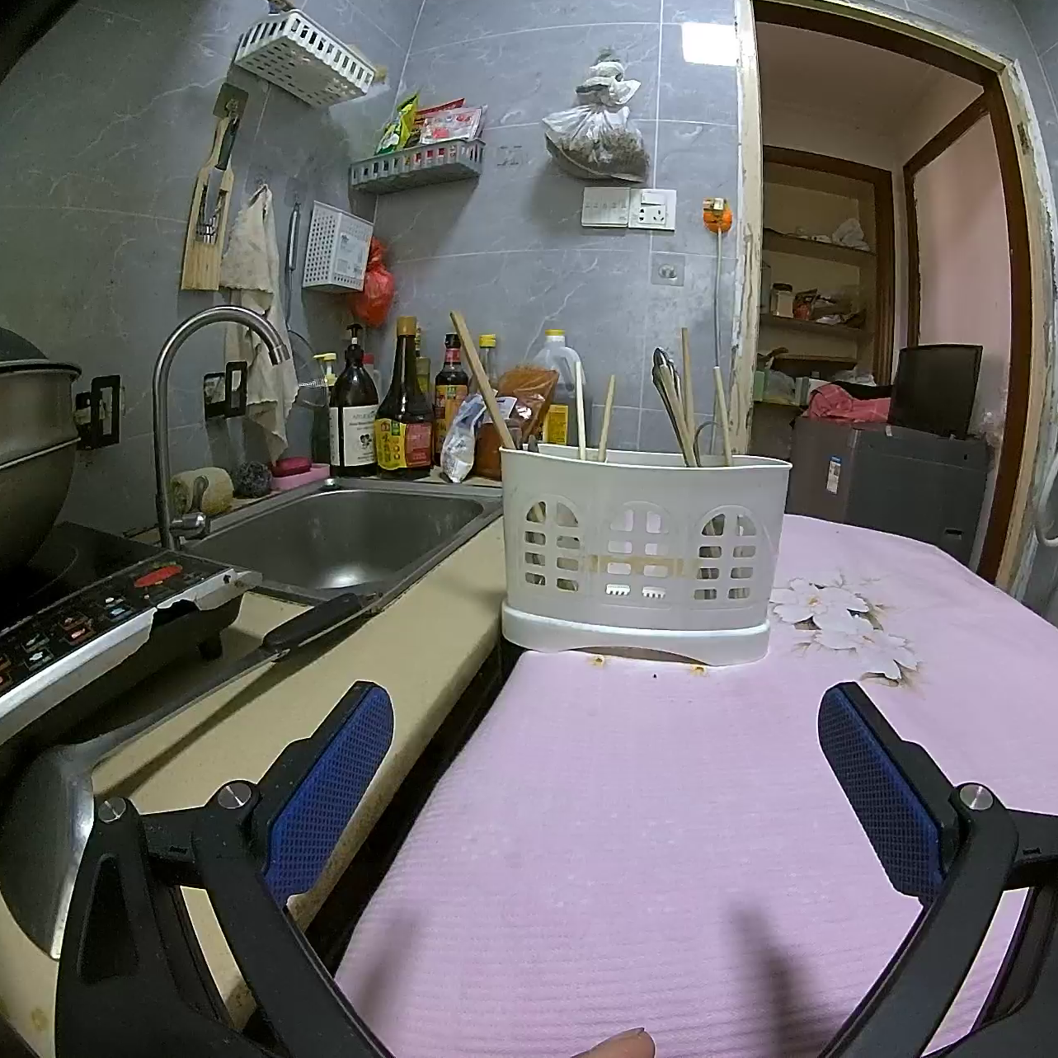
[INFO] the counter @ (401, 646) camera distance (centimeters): 30.0
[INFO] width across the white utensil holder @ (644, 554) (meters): 0.175
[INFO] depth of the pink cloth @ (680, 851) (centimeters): 16.9
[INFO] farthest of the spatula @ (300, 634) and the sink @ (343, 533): sink
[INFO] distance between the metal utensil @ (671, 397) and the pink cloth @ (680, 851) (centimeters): 26.4
